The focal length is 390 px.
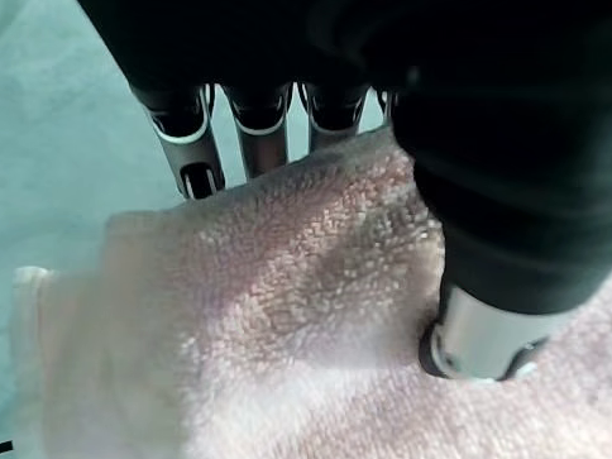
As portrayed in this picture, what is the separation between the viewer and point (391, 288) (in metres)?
0.13

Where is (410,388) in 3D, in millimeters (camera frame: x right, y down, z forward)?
(35, 54, 131)

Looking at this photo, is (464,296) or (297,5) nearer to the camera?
(297,5)

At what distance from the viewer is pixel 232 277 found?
145 millimetres

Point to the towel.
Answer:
[307, 387]

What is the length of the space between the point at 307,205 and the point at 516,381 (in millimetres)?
90

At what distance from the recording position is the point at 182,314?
0.491 ft

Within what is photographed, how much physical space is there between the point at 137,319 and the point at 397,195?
4.41 inches

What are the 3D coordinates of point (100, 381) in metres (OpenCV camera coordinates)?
(-0.089, 0.066, 0.166)

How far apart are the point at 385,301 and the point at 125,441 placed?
0.435 ft

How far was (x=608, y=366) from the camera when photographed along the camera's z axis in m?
0.12

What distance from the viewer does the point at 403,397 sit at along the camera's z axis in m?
0.13

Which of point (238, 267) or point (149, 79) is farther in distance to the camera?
point (238, 267)

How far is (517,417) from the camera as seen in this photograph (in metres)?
0.12

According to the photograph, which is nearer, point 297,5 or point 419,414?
point 297,5

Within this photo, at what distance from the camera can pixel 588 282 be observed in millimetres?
67

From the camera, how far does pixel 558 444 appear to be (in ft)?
0.40

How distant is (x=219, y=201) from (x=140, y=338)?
0.06 meters
